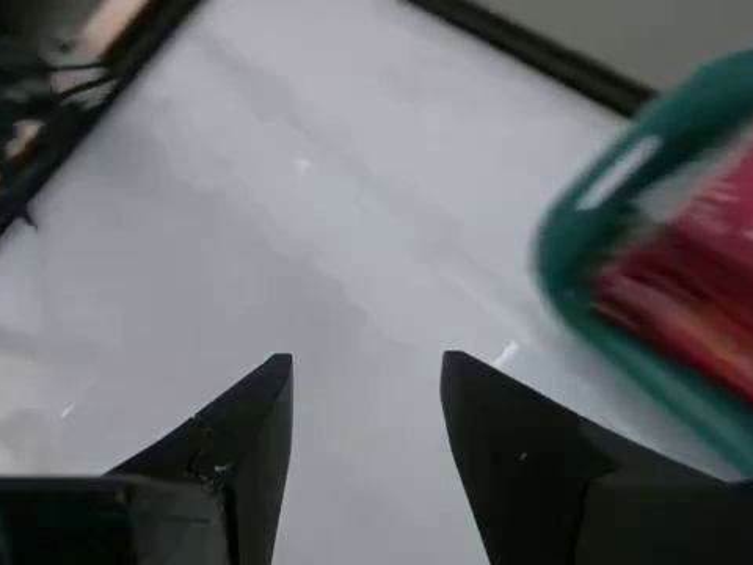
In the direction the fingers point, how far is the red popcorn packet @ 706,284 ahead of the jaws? 6 in
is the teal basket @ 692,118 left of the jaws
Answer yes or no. No
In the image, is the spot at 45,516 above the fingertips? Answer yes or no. No
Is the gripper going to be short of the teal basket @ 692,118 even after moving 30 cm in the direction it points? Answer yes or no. No
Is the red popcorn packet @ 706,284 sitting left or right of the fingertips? Right
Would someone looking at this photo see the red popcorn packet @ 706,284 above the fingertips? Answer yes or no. Yes
